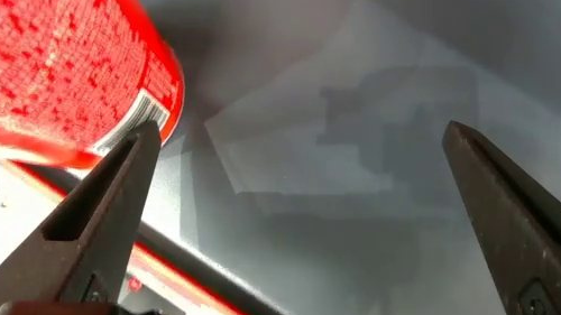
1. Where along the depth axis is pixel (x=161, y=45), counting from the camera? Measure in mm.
135
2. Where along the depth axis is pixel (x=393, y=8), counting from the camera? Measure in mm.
168
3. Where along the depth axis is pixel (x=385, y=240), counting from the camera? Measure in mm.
152
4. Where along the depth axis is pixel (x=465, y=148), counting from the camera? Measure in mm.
113
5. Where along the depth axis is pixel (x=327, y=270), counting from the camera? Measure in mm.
149
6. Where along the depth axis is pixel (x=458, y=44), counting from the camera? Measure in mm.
167
